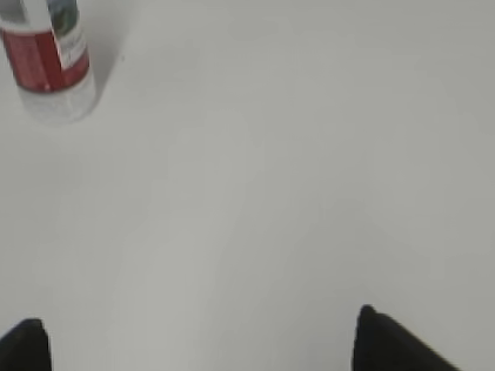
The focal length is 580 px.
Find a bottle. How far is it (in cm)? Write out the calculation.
Pixel: (41, 42)
Edges: (5, 52), (83, 34)
Apparent span = √((83 - 5)² + (52 - 34)²) = 80 px
Physical span ≈ 5.9 cm
Distance = focal length × physical span / apparent span = 580 × 5.9 / 80 = 42.8 cm
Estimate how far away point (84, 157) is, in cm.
46.7
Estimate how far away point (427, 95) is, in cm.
49.4
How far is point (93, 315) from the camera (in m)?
0.384
